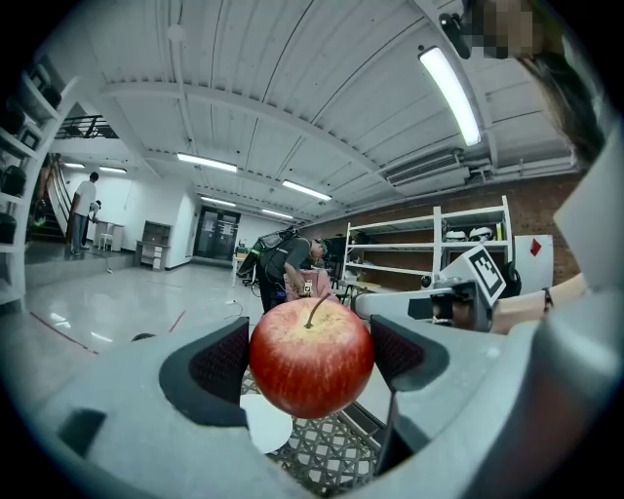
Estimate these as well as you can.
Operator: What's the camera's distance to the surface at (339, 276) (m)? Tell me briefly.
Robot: Around 4.22 m.
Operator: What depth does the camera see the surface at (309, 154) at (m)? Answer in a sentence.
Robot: Its depth is about 2.59 m.
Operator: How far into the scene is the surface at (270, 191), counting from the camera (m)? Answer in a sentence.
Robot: It's roughly 4.47 m from the lens.
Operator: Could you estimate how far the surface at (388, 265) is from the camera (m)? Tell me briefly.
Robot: Estimated at 3.17 m.
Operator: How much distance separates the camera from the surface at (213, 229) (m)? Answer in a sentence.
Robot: Its depth is about 5.09 m.
